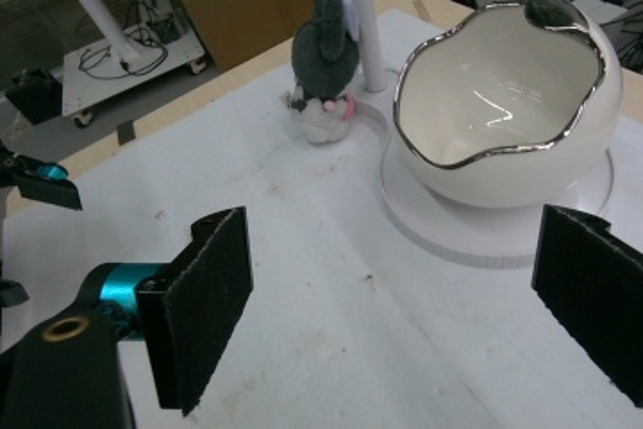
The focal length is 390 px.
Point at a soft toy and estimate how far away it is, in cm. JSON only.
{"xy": [324, 49], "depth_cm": 28.3}
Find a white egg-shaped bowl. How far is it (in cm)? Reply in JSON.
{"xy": [508, 93], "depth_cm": 28.0}
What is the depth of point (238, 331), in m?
0.26
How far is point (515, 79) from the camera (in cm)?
27.3
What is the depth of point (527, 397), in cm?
20.6
